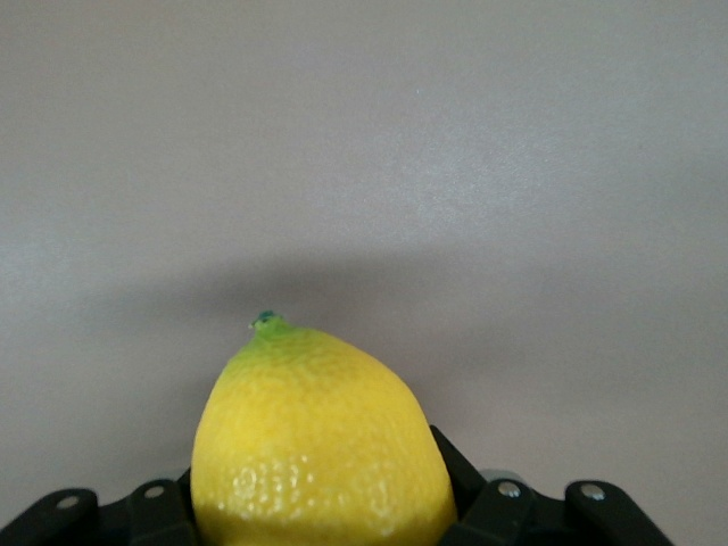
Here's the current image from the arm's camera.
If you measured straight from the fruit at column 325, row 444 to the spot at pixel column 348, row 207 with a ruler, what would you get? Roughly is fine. 17 centimeters
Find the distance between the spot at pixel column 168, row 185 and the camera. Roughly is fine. 25 centimeters
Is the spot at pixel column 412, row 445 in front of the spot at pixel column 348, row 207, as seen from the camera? yes
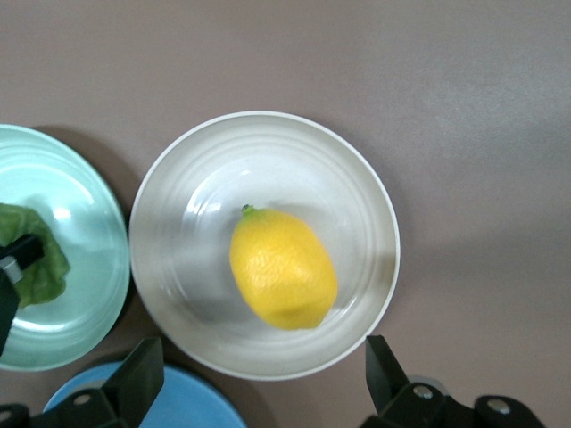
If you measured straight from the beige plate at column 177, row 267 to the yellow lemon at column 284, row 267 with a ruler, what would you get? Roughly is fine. 11 centimeters
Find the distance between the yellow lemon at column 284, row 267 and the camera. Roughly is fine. 21 centimeters
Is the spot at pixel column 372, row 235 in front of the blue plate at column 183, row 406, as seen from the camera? yes
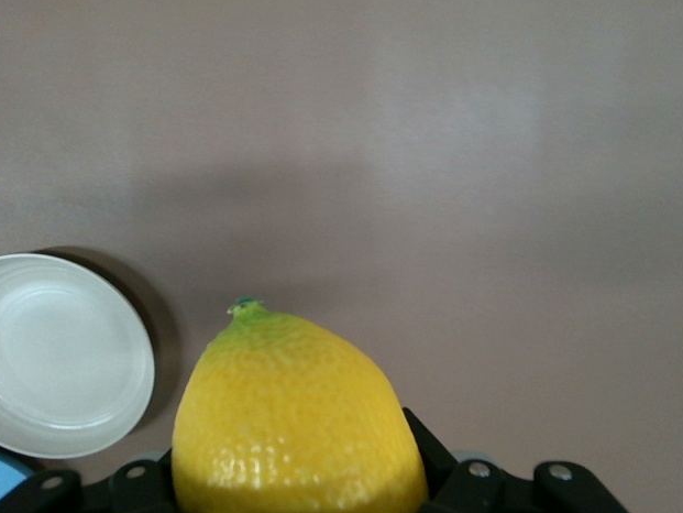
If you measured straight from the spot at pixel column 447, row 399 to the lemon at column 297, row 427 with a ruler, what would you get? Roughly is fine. 34 centimeters
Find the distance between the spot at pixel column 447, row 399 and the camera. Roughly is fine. 40 centimeters
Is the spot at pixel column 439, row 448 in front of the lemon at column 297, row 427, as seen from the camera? no
